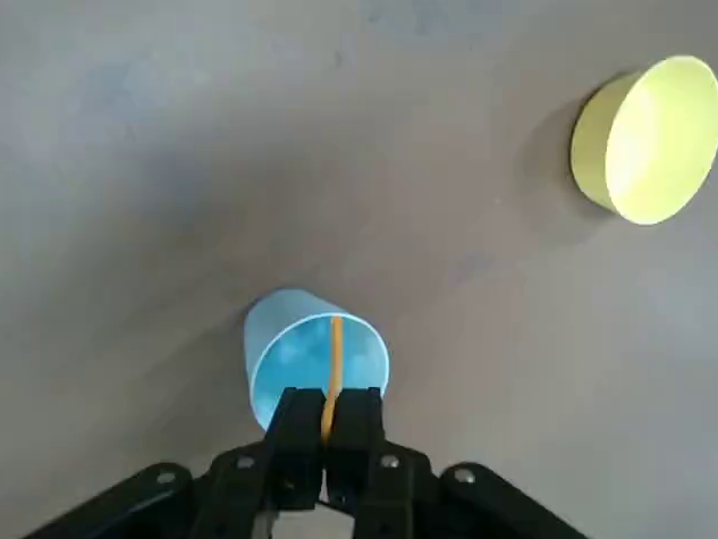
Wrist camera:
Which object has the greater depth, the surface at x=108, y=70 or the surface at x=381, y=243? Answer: The surface at x=381, y=243.
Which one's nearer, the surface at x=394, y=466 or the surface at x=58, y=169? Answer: The surface at x=394, y=466.
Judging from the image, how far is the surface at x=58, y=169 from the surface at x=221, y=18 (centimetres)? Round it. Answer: Around 12 centimeters.
